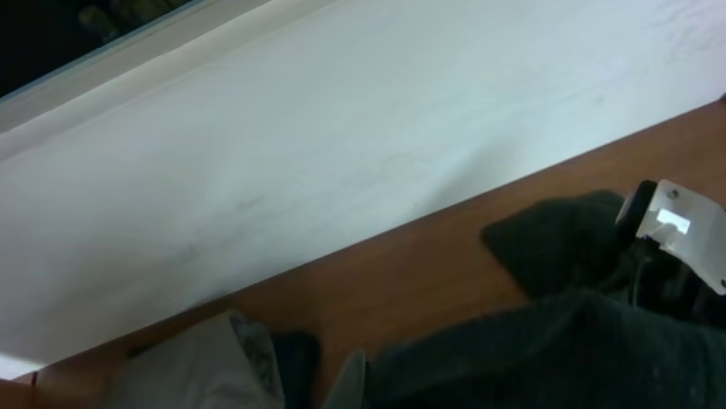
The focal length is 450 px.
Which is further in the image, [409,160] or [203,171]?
[409,160]

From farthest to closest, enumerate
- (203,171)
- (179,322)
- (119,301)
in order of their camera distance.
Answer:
(179,322)
(119,301)
(203,171)

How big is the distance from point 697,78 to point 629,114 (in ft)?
0.297

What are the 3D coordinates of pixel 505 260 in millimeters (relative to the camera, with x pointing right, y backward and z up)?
(189, -581, -75)

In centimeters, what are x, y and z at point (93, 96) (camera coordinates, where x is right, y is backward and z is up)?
(-24.1, -40.8, 9.7)

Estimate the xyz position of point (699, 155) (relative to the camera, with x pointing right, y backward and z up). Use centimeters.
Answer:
(44.5, -56.5, 6.5)

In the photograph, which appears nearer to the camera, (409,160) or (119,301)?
(409,160)

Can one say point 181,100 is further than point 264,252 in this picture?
No

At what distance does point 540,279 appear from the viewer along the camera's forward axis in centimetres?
55.0

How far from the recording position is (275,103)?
454 millimetres

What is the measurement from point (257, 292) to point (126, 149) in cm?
31.6

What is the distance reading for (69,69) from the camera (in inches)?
16.97

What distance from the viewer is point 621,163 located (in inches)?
23.57

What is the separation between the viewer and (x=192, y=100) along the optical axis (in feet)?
1.413

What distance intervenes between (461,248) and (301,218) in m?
0.225

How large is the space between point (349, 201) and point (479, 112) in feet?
0.668

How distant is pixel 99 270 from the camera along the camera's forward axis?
23.65 inches

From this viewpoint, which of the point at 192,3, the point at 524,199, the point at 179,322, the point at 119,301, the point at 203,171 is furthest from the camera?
the point at 179,322

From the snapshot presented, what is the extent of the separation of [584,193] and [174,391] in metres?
0.587

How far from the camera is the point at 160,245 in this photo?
0.589 metres

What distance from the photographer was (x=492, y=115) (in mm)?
534

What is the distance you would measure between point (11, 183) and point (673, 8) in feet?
2.349

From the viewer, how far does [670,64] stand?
529mm
